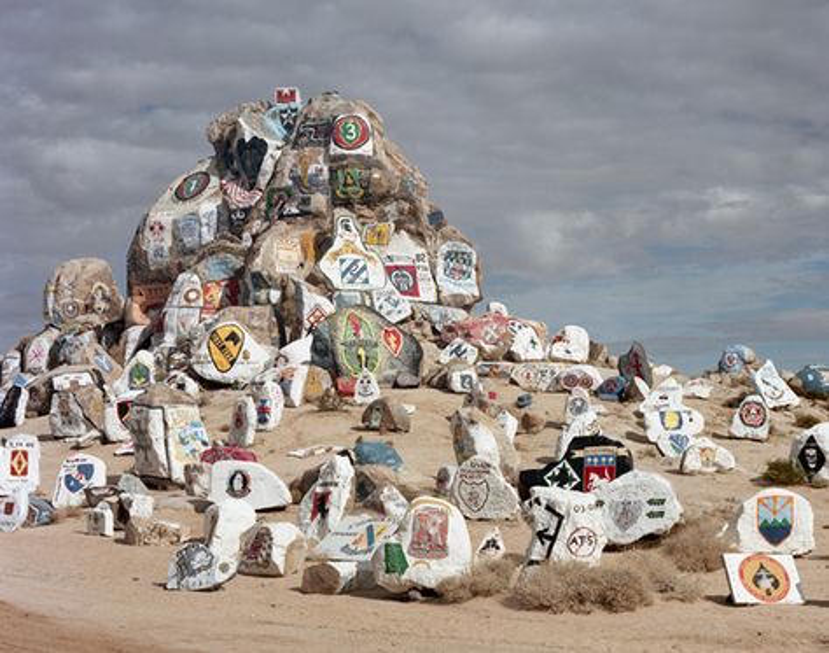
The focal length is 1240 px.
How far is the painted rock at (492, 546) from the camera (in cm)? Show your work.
Edges: (494, 527), (494, 561)
Real size: about 30.9 cm
Apparent size = 561 - 527 = 34 px
Distance = focal length * real size / apparent size = 1240 * 30.9 / 34 = 1126.9 cm
